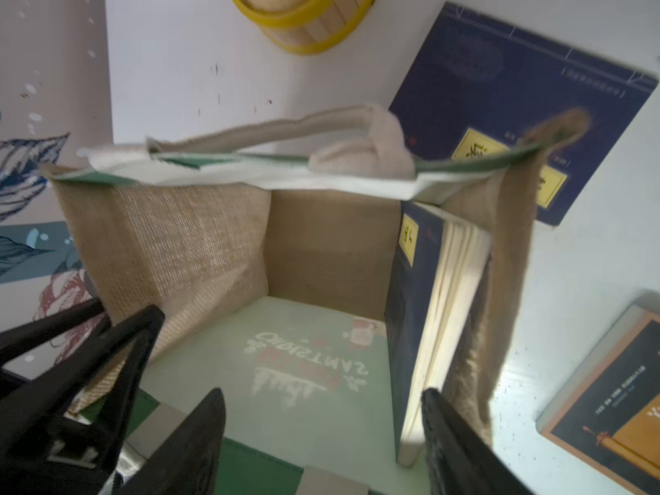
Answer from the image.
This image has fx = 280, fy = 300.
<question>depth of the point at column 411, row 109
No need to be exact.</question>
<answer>29 centimetres</answer>
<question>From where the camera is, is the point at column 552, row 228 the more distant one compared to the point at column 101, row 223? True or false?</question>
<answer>true</answer>
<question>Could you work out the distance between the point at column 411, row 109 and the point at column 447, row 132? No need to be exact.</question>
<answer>4 centimetres</answer>
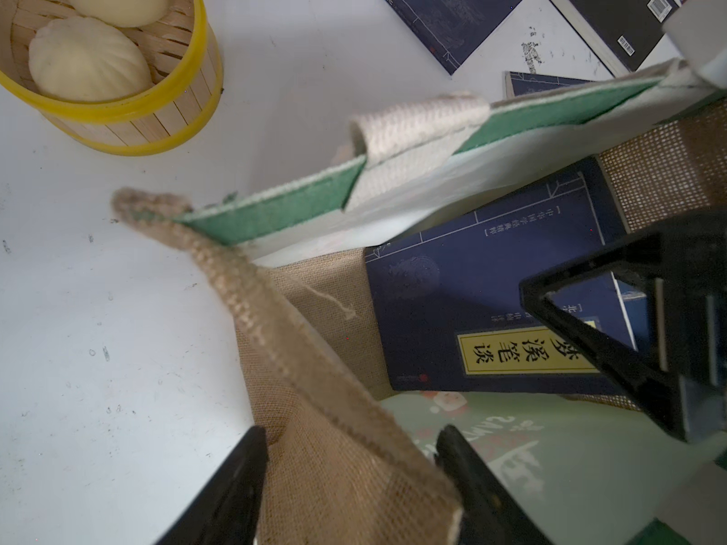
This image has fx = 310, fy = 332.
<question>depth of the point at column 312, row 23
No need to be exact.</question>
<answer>33 centimetres</answer>
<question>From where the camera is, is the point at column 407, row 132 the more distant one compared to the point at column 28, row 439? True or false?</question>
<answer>false</answer>
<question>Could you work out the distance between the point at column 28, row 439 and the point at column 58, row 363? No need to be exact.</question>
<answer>6 centimetres</answer>
